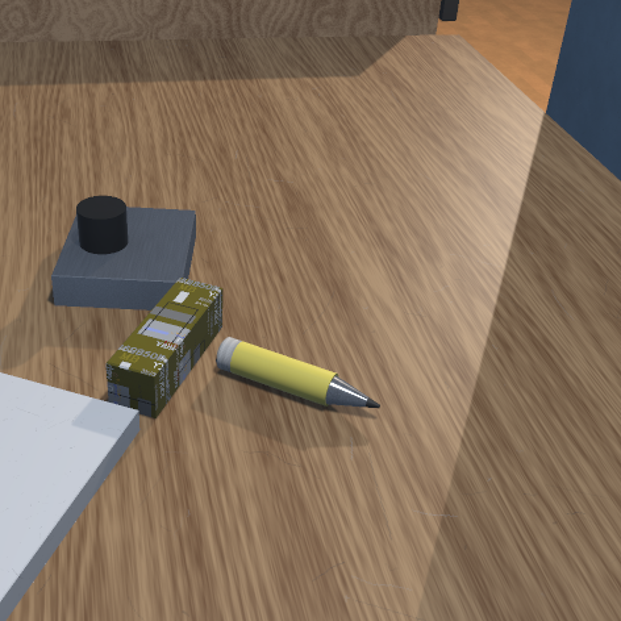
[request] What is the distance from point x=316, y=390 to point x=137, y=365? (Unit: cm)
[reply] 9 centimetres
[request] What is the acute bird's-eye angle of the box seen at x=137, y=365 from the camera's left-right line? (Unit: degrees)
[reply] 72 degrees
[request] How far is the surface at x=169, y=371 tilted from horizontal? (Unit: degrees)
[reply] 89 degrees
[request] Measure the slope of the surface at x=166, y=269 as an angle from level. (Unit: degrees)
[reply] 0 degrees
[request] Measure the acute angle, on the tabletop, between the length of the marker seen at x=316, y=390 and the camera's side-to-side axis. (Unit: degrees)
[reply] 25 degrees
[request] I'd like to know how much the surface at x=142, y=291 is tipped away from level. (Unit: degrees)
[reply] 90 degrees
